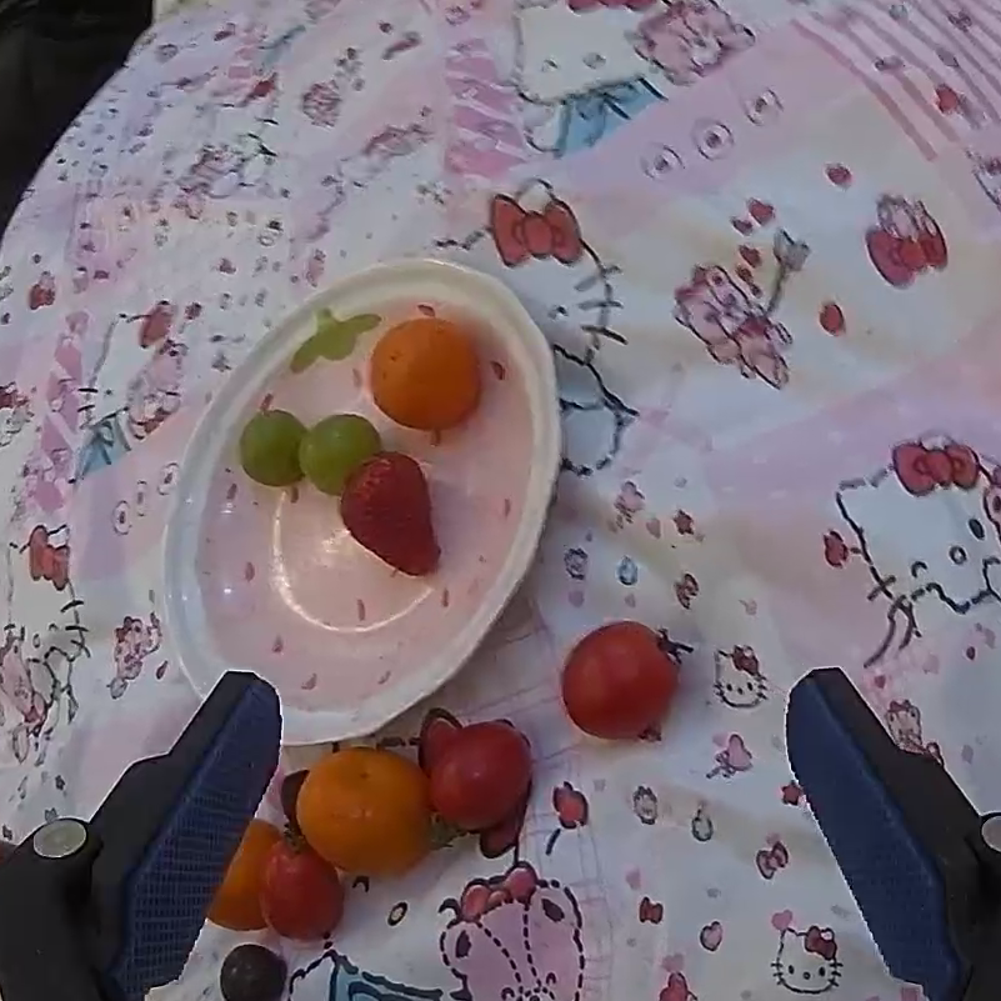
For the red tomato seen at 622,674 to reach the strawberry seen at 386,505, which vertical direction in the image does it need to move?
up
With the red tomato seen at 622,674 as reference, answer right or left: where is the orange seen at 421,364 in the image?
left
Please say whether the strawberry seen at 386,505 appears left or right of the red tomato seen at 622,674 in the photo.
left
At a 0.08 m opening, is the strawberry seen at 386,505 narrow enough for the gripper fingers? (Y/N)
Y
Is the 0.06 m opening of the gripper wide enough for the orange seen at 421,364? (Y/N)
Y
